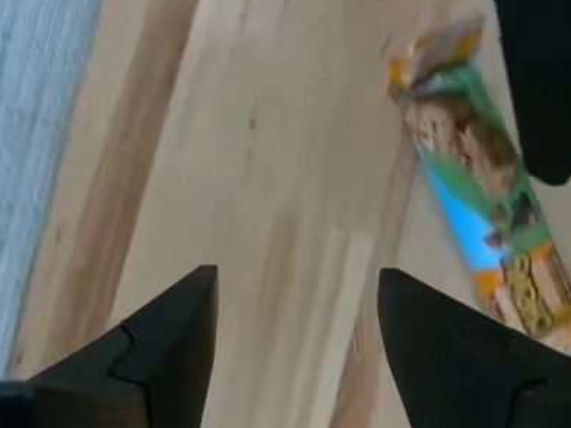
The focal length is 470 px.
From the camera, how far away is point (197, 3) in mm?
173

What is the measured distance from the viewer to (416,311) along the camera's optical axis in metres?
0.087

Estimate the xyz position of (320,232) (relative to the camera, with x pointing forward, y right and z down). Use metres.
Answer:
(0.182, 0.013, 0.007)

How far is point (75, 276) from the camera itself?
0.162m

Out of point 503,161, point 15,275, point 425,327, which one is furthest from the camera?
point 503,161

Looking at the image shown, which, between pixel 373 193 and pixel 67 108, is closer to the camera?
pixel 67 108

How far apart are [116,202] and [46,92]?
0.148 ft

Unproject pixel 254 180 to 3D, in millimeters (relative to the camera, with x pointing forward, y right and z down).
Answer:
(177, -12, -13)

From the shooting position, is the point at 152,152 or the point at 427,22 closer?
the point at 152,152

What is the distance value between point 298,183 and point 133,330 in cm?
11.6

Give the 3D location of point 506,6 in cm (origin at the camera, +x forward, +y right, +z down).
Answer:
(11.7, 5.4, -5.1)

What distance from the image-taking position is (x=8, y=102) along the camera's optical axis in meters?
0.157

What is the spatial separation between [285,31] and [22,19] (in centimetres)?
9.4

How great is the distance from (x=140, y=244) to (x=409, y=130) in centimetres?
11.2

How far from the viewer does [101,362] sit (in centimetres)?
6.2

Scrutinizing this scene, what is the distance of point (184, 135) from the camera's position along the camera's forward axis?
0.171m

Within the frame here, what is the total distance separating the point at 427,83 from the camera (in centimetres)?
18.2

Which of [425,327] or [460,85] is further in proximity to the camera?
[460,85]

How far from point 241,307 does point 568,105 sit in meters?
0.120

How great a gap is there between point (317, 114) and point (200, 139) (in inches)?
1.81

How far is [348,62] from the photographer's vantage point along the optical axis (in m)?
0.186

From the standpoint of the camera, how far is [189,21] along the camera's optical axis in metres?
0.172

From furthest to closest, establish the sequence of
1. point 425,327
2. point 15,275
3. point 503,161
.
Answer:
point 503,161
point 15,275
point 425,327
